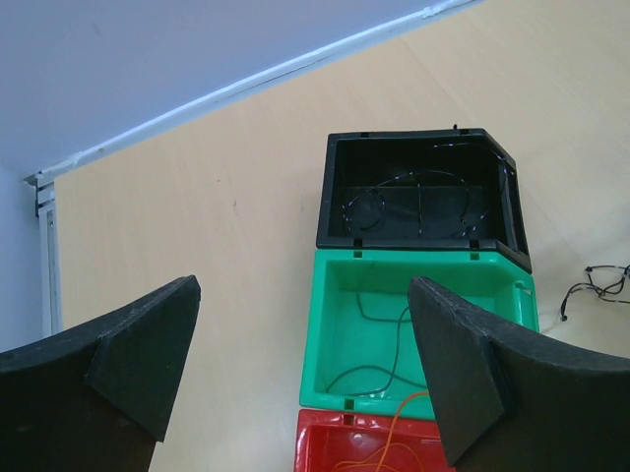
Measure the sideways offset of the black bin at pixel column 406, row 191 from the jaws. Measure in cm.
Right by 10.0cm
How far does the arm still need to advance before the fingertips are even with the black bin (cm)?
21.7cm
